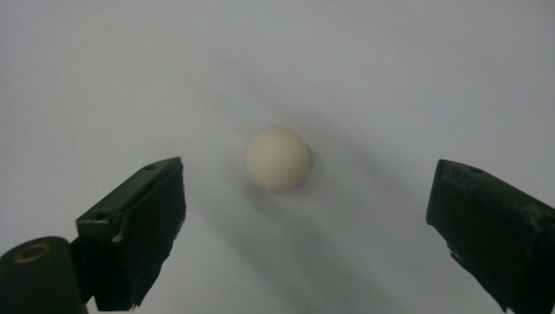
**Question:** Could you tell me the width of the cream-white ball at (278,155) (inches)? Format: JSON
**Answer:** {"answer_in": 1.5}

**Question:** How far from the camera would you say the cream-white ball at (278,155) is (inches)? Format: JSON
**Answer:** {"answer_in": 6.5}

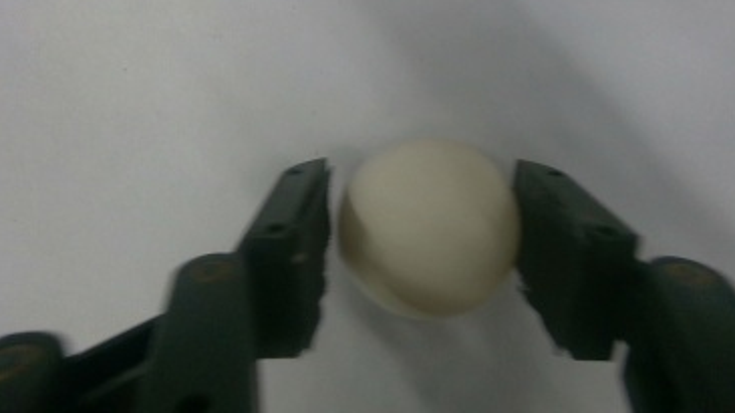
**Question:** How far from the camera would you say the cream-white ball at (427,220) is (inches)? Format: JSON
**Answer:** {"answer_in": 3.3}

